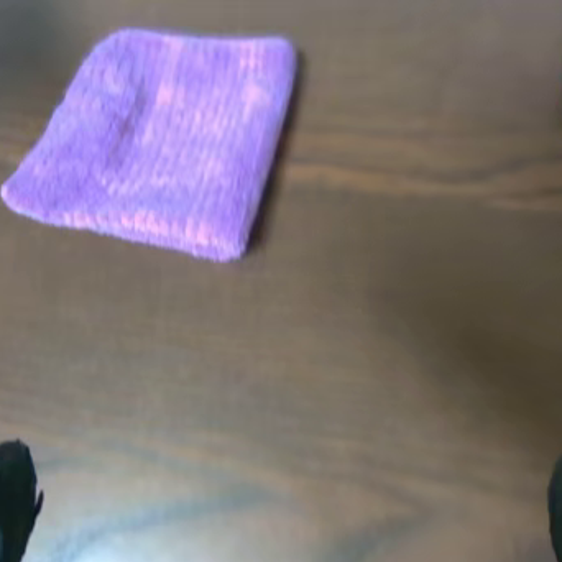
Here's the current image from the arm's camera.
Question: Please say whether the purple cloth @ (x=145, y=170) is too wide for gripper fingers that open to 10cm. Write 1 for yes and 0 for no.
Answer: 1

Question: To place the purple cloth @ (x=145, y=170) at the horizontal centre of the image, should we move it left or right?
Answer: right

